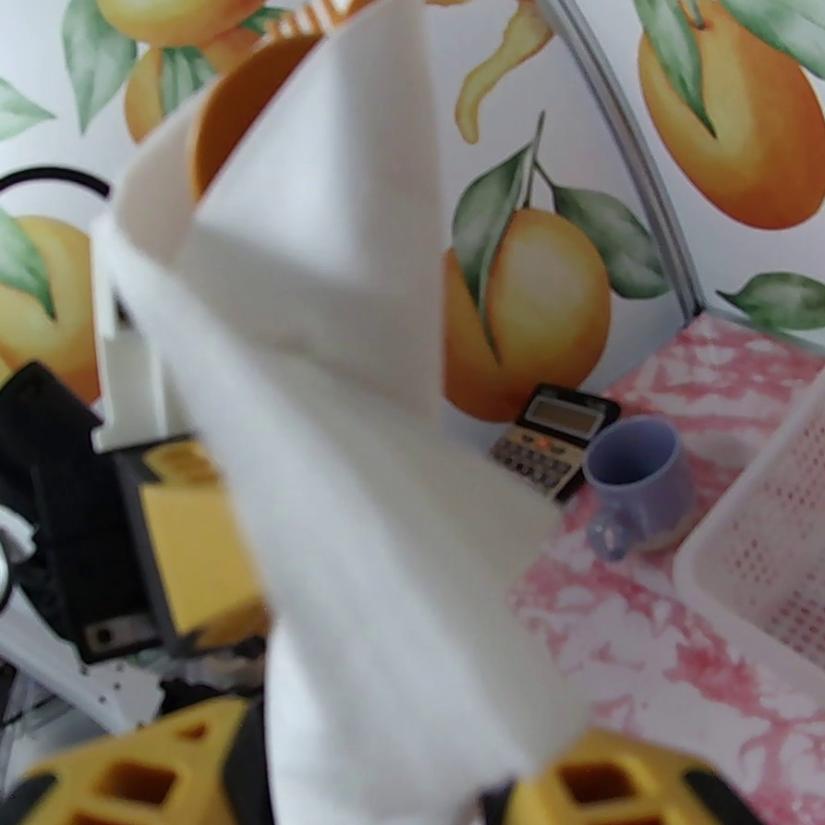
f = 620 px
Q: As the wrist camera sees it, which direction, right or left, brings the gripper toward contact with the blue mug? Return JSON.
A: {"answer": "right"}
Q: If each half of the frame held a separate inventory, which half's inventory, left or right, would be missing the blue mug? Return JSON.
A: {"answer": "left"}
